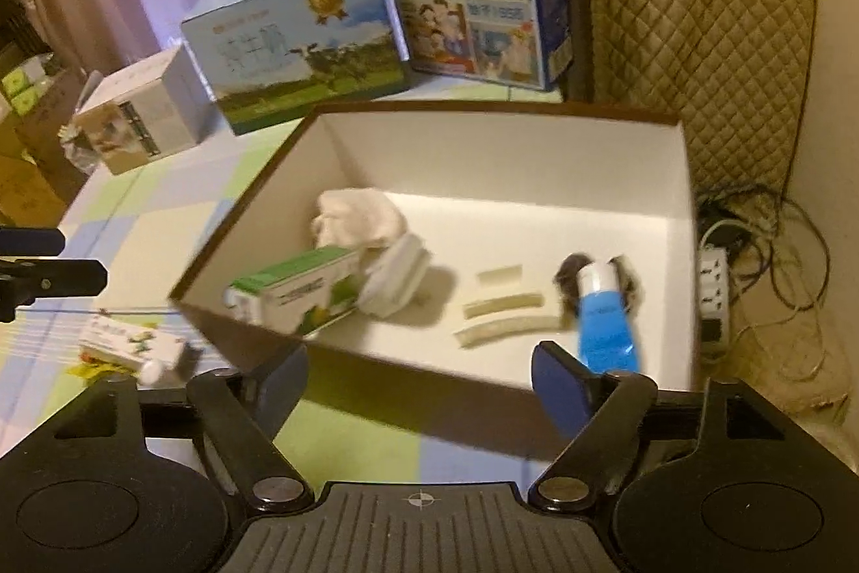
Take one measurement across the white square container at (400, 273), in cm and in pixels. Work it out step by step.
Real size ≈ 7.6 cm
Edge pixels: (364, 313), (424, 243)
Size in the image = sqrt((424 - 364)^2 + (313 - 243)^2) = 92 px
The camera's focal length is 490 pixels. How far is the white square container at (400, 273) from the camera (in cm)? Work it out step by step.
Depth = focal length * real size / size in the image = 490 * 7.6 / 92 = 40.5 cm
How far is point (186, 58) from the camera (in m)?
0.717
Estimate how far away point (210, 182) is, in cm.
63.0
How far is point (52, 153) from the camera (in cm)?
109.6
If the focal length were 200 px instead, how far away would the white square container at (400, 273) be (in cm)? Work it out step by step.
Depth = focal length * real size / size in the image = 200 * 7.6 / 92 = 16.5 cm
